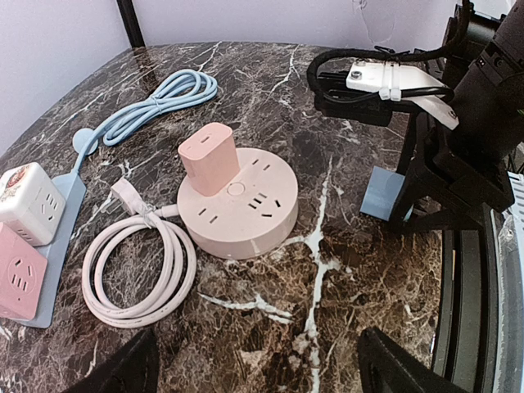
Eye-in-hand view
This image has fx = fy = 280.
Q1. To stack the pink plug adapter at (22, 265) on top of the light blue plug block at (385, 184), which way across the picture must the pink plug adapter be moved, right or left?
a. left
b. right
A1. b.

Q2. To shift the view from the light blue plug block at (385, 184) toward the pink plug adapter, should the camera pan right or left?
a. right
b. left
A2. b.

